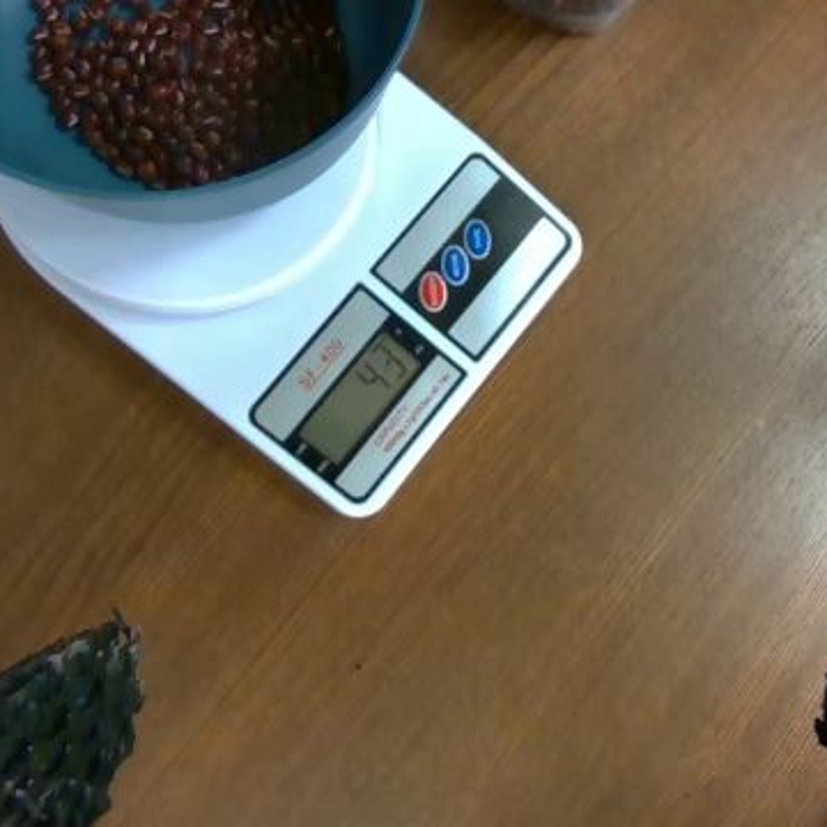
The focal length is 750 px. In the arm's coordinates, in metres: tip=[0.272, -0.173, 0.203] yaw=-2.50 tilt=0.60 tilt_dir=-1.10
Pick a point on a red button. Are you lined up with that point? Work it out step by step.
Red button: pixel (435, 288)
Where the gripper would land if lowered straight down: (428, 567)
Offset right in the picture ≈ -0.001 m
Offset up in the picture ≈ 0.111 m
Picture right, in the arm's axes = (cos(yaw), sin(yaw)) = (cos(-2.50), sin(-2.50)) = (-0.801, -0.598)
Picture up, in the arm's axes = (-sin(yaw), cos(yaw)) = (0.598, -0.801)
Move = offset right · picture right + offset up · picture up = -0.001 · (-0.801, -0.598) + 0.111 · (0.598, -0.801) = (0.067, -0.088) m
Goal = tip + move = (0.272, -0.173) + (0.067, -0.088) = (0.339, -0.261) m
Length of the move = √(0.067² + (-0.088)²) = 0.111 m
Lined up (within 0.02 m)? 0.111 ≥ 0.02, so no
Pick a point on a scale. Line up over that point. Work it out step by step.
Scale: pixel (334, 308)
Where the gripper would land if lowered straight down: (428, 567)
Offset right in the picture ≈ -0.039 m
Offset up in the picture ≈ 0.099 m
Picture right, in the arm's axes = (cos(yaw), sin(yaw)) = (cos(-2.50), sin(-2.50)) = (-0.801, -0.598)
Picture up, in the arm's axes = (-sin(yaw), cos(yaw)) = (0.598, -0.801)
Move = offset right · picture right + offset up · picture up = -0.039 · (-0.801, -0.598) + 0.099 · (0.598, -0.801) = (0.090, -0.056) m
Goal = tip + move = (0.272, -0.173) + (0.090, -0.056) = (0.362, -0.229) m
Length of the move = √(0.090² + (-0.056)²) = 0.106 m
Lined up to begin with (within 0.02 m)? 0.106 ≥ 0.02, so no
